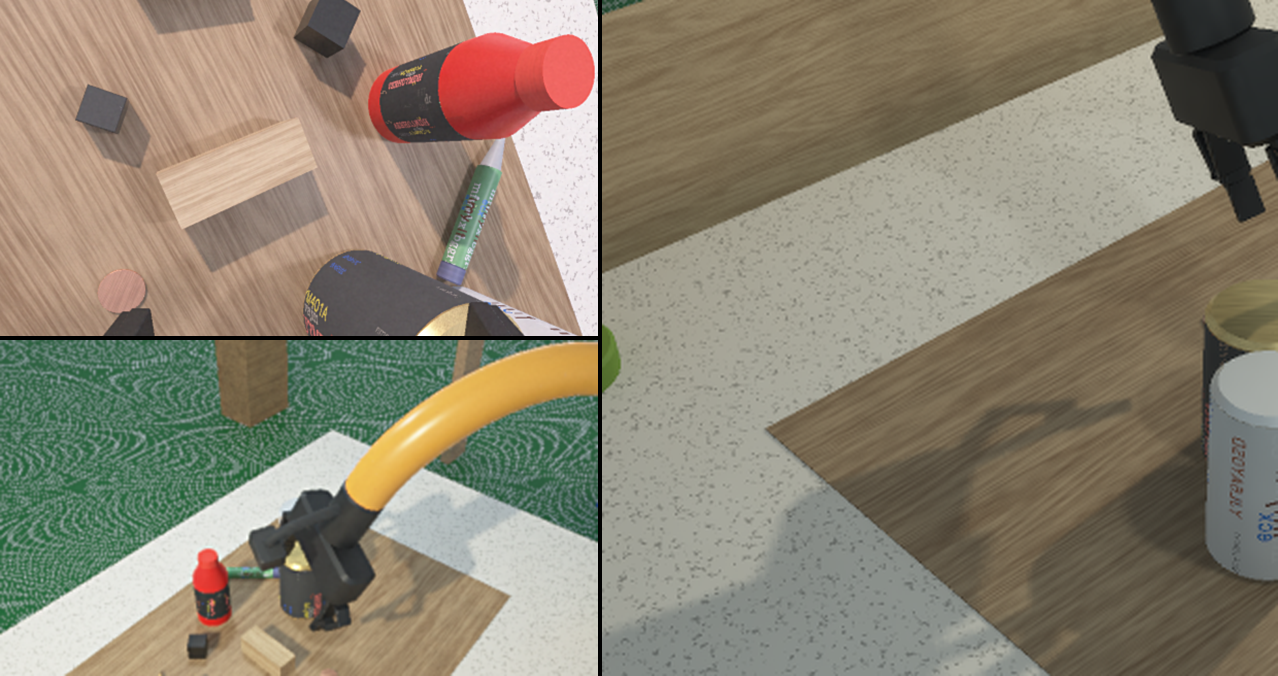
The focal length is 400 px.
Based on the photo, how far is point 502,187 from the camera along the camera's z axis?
1.006 feet

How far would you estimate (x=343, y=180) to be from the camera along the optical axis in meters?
0.26

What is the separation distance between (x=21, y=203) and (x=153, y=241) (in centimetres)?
6.7

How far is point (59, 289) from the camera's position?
20.9 centimetres

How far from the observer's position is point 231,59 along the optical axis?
0.23 m

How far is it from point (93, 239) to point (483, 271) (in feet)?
0.89

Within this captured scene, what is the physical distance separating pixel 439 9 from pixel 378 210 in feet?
0.49

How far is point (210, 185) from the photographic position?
0.20m

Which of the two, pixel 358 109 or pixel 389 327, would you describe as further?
pixel 358 109

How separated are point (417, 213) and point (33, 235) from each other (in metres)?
0.23

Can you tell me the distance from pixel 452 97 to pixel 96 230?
195 millimetres

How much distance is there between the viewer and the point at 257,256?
244 millimetres

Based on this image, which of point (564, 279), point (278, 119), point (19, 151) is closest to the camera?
point (19, 151)

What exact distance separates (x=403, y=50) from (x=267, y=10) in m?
0.10

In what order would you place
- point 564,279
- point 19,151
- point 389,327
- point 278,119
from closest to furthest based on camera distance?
point 389,327 → point 19,151 → point 278,119 → point 564,279

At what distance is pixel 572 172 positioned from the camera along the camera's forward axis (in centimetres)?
33.4

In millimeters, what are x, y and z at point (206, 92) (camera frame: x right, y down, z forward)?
(-53, -44, 230)

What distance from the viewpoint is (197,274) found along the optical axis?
23.2cm

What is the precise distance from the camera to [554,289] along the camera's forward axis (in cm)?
33.0

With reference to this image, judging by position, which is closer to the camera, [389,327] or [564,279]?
[389,327]

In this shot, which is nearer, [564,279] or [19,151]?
[19,151]

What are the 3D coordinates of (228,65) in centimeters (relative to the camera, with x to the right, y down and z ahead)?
(-4.1, -6.0, 23.4)

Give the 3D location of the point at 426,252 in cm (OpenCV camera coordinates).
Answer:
(9.2, 6.1, 28.5)
